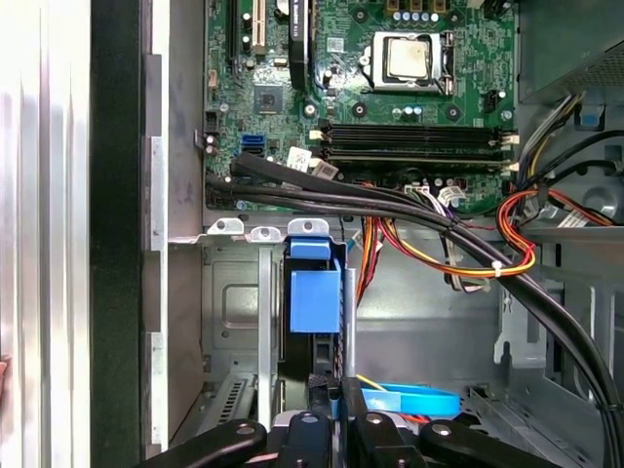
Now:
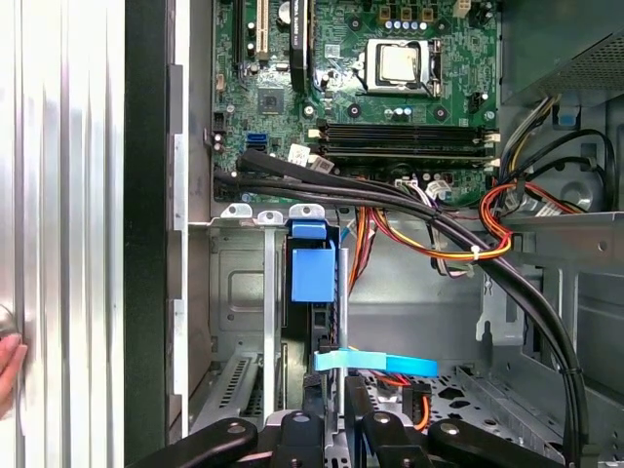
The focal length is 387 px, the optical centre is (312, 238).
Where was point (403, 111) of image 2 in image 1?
[412, 110]
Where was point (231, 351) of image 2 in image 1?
[226, 371]
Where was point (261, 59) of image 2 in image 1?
[258, 54]
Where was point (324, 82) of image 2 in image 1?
[326, 78]
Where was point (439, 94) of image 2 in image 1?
[451, 91]
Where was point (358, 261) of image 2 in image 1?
[364, 277]
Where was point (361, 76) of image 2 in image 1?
[367, 72]
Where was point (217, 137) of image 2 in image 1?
[210, 139]
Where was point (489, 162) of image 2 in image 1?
[508, 166]
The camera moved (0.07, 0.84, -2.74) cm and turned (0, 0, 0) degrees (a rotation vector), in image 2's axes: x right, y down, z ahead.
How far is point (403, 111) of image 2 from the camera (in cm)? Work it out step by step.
Match in image 1: (412, 110)
Lens distortion: small
With the camera's turn undone = (412, 110) rotated by (0, 0, 0) degrees = (412, 110)
Shift in x = 412 - 403 = 9 px, too small to triangulate
Estimated depth ≈ 33.0 cm
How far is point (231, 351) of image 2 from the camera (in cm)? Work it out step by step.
Match in image 1: (226, 371)
Lens distortion: small
With the camera's turn undone = (226, 371) rotated by (0, 0, 0) degrees = (226, 371)
Shift in y = 371 - 351 = 20 px
Pixels from centre = 371 - 238 = 133 px
Depth = (focal length × move down - pixels from centre × move ahead) / shift = (387 × 0.84 - 133 × (-2.74)) / 20 = (325.08 - (-364.42)) / 20 = 689.5 / 20 = 34.5 cm
